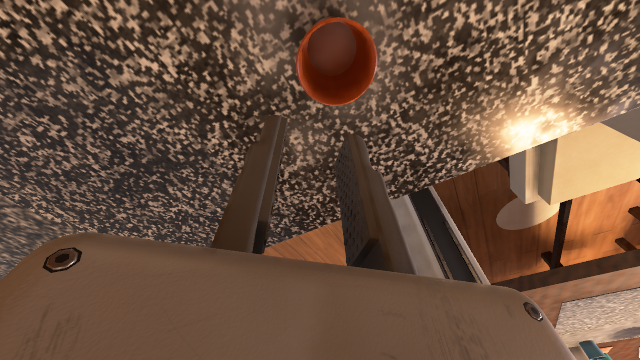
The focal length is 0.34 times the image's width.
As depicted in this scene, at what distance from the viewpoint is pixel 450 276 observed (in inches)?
22.98

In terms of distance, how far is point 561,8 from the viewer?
0.194 metres

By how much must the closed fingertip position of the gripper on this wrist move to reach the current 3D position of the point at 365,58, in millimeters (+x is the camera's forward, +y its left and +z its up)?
(36, -39, 63)

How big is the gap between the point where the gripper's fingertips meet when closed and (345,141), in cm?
2.5

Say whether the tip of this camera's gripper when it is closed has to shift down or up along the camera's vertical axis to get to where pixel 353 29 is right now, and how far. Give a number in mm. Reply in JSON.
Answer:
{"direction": "up", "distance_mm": 83}

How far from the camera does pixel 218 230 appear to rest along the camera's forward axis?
0.063 m

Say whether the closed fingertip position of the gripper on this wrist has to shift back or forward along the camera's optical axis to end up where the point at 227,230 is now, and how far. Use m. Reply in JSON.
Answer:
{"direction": "back", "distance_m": 0.080}

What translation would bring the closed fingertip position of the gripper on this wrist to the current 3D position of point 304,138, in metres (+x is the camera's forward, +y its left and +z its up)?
(0.123, 0.013, 0.017)

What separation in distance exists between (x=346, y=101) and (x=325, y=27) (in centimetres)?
6.7

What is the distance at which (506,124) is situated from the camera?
0.261 meters

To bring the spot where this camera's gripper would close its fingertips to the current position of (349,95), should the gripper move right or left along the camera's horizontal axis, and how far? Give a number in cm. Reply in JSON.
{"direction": "right", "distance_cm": 2.7}

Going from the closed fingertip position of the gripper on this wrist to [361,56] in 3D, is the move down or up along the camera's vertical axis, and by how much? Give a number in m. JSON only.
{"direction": "up", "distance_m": 0.069}

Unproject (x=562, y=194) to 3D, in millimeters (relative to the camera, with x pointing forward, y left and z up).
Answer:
(794, -819, -49)

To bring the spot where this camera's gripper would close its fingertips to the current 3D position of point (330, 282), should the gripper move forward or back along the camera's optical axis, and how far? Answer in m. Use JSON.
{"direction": "back", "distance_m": 0.096}

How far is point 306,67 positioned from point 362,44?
46 mm

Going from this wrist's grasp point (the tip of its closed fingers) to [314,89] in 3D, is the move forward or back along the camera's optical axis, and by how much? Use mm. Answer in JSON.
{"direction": "forward", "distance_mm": 40}

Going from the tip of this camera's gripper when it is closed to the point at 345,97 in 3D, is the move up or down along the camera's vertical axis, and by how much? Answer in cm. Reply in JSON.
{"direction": "up", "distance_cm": 3.4}

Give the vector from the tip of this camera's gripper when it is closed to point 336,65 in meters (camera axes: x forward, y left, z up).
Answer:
(0.066, -0.019, 0.072)

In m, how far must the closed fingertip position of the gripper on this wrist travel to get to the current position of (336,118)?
0.116
